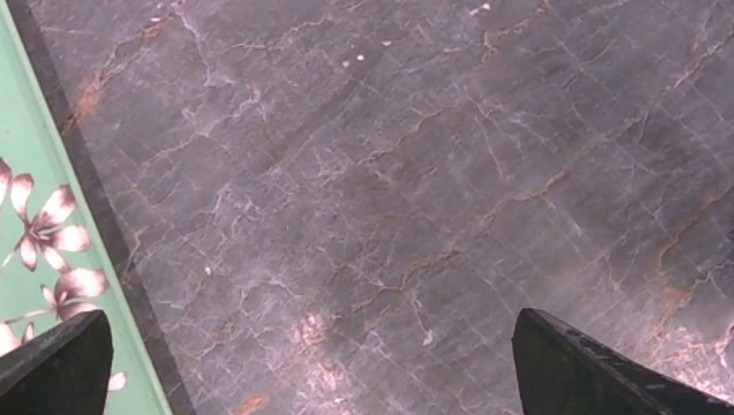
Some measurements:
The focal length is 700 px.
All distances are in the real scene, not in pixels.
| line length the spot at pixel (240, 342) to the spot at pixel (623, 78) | 20.8 cm |
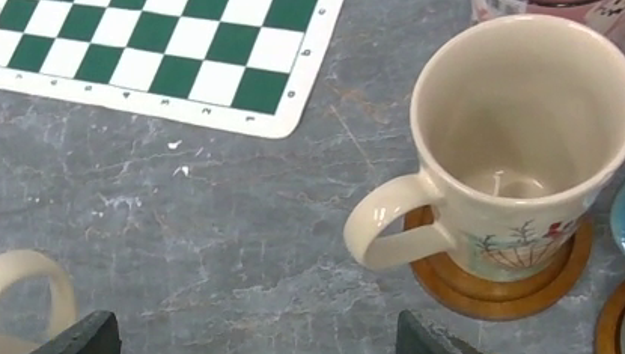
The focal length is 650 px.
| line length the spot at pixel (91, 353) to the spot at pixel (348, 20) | 42.5 cm |
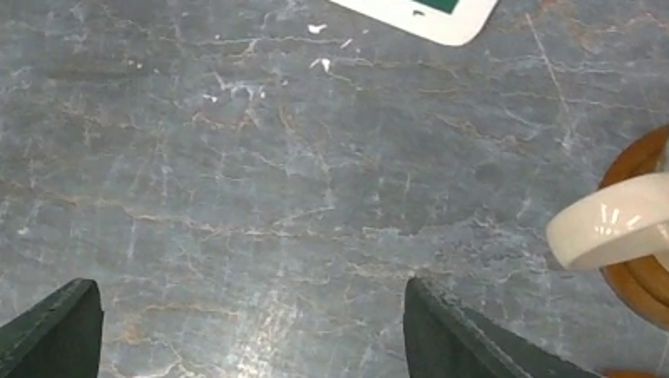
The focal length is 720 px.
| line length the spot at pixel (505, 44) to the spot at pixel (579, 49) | 3.8 cm |
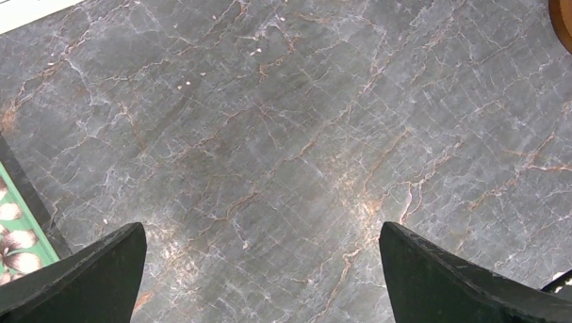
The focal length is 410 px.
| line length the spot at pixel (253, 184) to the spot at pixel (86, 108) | 13.7 cm |
